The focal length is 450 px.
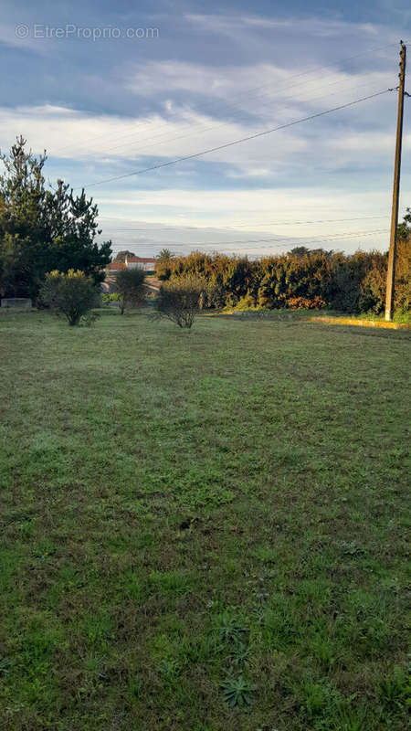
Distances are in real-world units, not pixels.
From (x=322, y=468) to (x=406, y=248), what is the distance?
650 inches

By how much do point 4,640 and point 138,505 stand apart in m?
1.48

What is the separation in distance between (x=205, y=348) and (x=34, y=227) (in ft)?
62.6

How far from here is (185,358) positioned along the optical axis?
1035 cm

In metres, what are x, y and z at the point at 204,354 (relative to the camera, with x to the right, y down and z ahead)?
(-0.03, -0.25, 10.80)

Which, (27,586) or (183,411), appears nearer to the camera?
(27,586)

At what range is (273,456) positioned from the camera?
469cm

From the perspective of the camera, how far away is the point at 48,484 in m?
4.09

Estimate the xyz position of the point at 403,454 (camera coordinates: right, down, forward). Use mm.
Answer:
(2097, 944, 4730)

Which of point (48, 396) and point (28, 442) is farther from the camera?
point (48, 396)

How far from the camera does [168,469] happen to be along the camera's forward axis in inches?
171

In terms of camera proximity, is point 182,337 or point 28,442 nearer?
point 28,442

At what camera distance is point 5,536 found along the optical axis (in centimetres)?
327

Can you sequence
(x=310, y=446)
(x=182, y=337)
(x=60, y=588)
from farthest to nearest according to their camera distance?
(x=182, y=337)
(x=310, y=446)
(x=60, y=588)

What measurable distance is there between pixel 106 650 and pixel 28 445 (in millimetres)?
3112

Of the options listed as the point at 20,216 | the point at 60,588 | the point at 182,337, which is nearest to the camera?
the point at 60,588

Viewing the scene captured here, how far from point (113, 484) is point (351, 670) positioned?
2.47m

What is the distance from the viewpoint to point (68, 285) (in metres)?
16.2

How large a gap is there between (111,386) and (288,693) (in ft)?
19.8

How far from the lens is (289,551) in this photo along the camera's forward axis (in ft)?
10.0

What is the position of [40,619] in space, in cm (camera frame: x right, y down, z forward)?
(-91, 141, 247)

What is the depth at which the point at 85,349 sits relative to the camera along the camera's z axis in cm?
1177

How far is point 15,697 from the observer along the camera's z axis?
6.70ft
